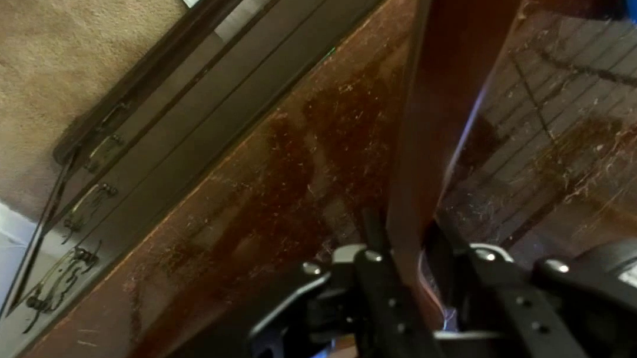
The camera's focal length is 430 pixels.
Please tell me the depth of pixel column 511, row 282 as seen from the camera. (Unit: cm) A rough figure will do. Format: JSON -> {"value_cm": 11}
Which has the larger depth value, pixel column 124, row 30 or pixel column 126, row 160? Format: JSON -> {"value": "pixel column 124, row 30"}
Pixel column 83, row 297: less than 50 cm from camera? Format: JSON -> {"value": true}
pixel column 560, row 279 vs pixel column 126, row 315, which is further away
Format: JSON -> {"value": "pixel column 126, row 315"}
Work out how far pixel column 124, row 30 is from pixel column 511, row 282. (Unit: cm) A rough figure will do. Format: JSON -> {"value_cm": 101}
